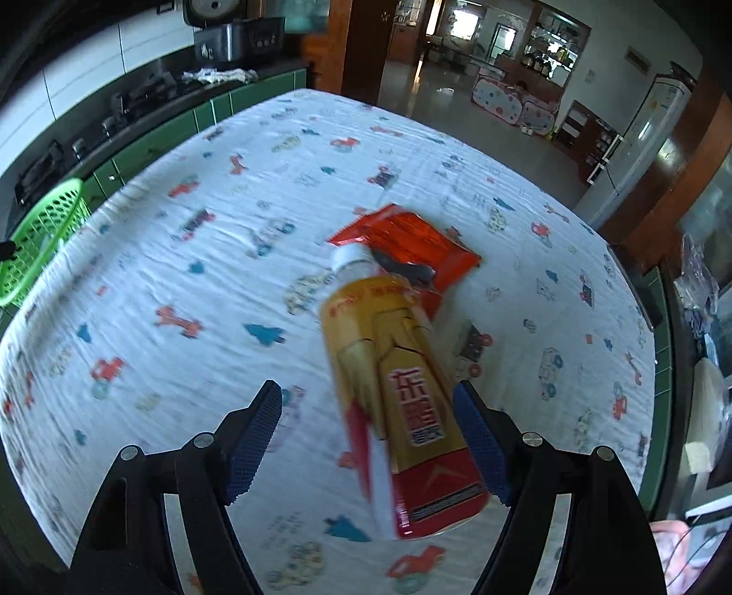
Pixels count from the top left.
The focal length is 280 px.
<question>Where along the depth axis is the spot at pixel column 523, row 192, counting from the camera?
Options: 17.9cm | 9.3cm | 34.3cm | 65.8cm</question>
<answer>34.3cm</answer>
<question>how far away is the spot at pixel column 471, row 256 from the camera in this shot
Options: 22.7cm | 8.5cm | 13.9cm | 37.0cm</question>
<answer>22.7cm</answer>
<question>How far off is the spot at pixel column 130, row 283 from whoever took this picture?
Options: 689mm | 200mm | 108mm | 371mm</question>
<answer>200mm</answer>
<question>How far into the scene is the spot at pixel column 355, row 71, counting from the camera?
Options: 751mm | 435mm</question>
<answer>751mm</answer>
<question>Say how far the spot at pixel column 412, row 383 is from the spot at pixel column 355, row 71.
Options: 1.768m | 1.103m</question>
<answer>1.103m</answer>
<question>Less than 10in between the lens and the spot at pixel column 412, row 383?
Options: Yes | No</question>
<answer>Yes</answer>
